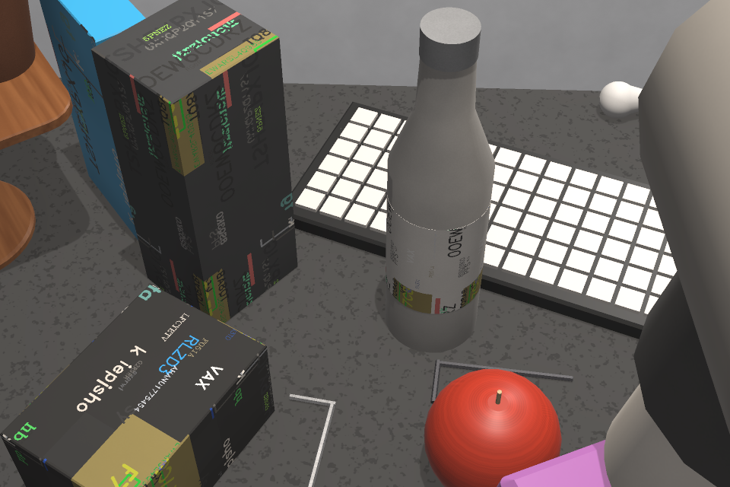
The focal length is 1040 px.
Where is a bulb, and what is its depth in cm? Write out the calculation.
Position in the image: (619, 99)
Edge pixels: (616, 117), (622, 81)
Size in the image = sqrt((622 - 616)**2 + (117 - 81)**2) = 36 px
True size ~ 2.8 cm
Depth = focal length * true size / size in the image = 1040 * 2.8 / 36 = 80.9 cm
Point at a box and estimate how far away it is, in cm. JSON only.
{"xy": [203, 151], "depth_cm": 57.2}
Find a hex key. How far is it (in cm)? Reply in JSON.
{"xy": [474, 367], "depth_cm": 65.3}
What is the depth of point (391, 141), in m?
0.772
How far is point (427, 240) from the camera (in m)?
0.586
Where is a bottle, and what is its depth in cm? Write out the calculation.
Position in the image: (439, 193)
Edge pixels: (387, 178), (492, 181)
Size in the image = sqrt((492 - 387)**2 + (181 - 178)**2) = 105 px
True size ~ 5.8 cm
Depth = focal length * true size / size in the image = 1040 * 5.8 / 105 = 57.4 cm
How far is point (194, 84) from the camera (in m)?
0.542
